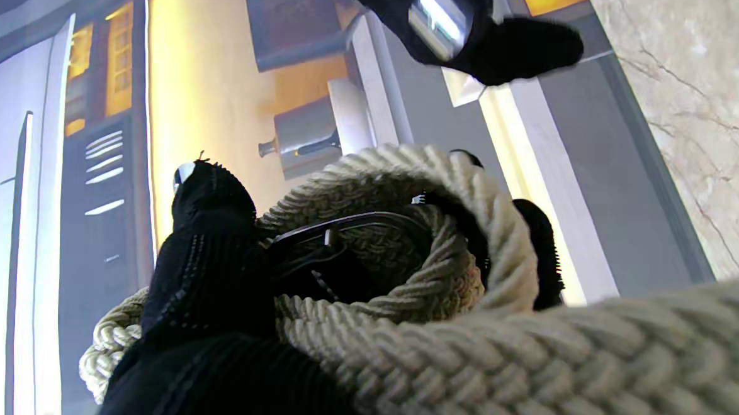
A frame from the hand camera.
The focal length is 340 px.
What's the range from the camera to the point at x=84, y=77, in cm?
62.4cm.
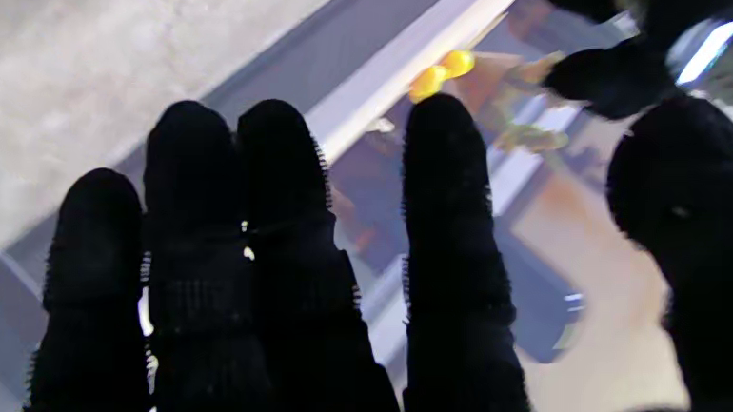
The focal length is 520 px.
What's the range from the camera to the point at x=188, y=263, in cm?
8.7cm.
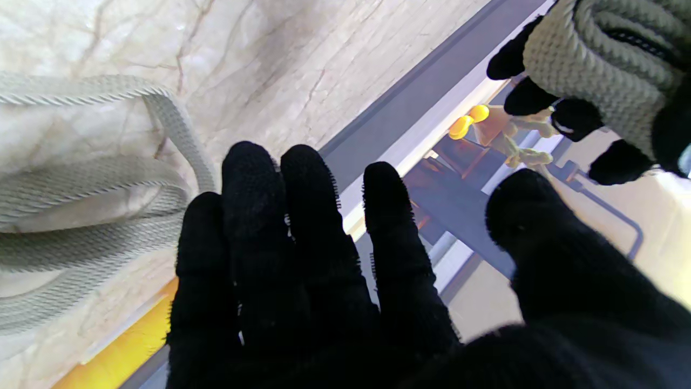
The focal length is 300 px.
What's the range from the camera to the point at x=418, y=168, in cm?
47.3cm.
